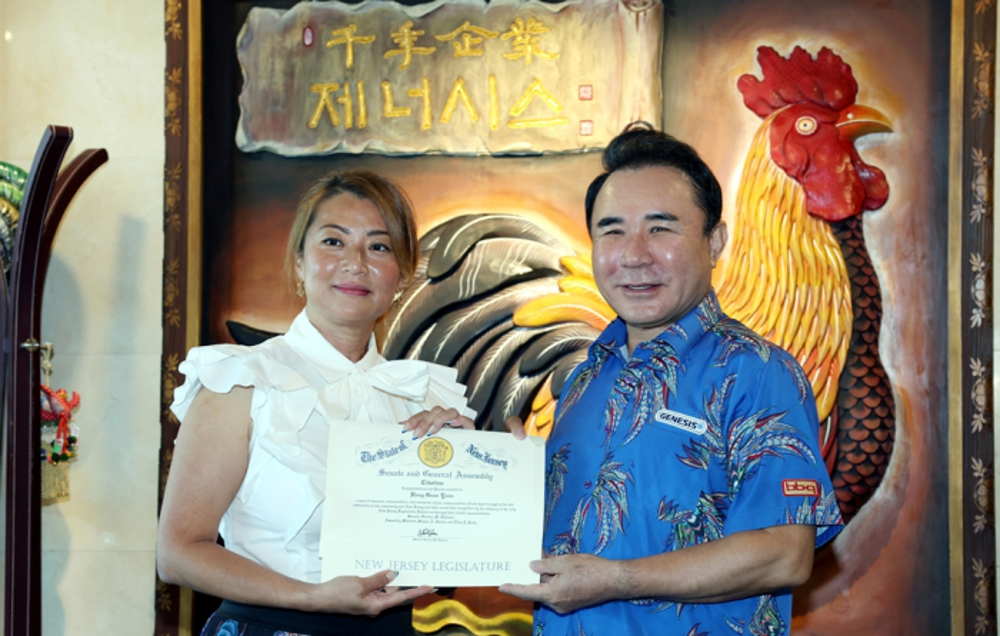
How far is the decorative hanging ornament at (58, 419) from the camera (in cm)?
301.2
